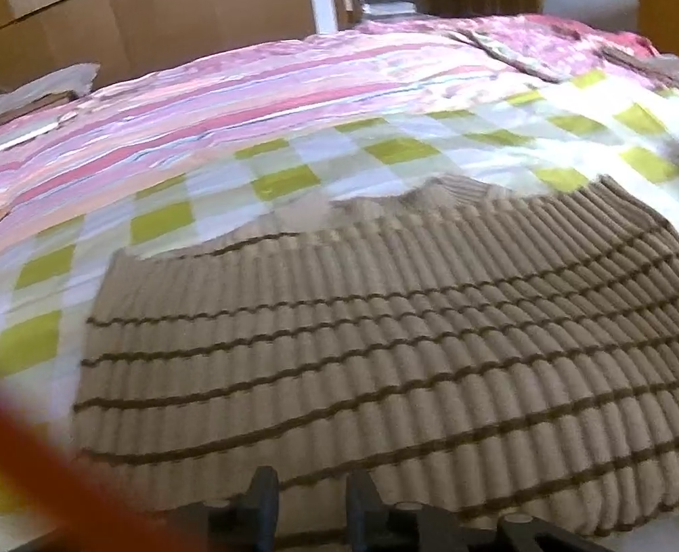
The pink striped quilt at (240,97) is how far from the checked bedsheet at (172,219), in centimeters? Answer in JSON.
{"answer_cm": 38.4}

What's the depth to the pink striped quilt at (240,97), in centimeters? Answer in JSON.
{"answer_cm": 72.9}

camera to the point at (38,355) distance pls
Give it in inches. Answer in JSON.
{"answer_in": 11.4}

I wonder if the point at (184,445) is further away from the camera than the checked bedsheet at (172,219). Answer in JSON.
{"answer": false}

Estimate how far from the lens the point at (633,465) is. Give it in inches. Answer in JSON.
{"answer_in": 6.4}

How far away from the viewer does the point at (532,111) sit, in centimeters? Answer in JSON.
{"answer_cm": 54.6}

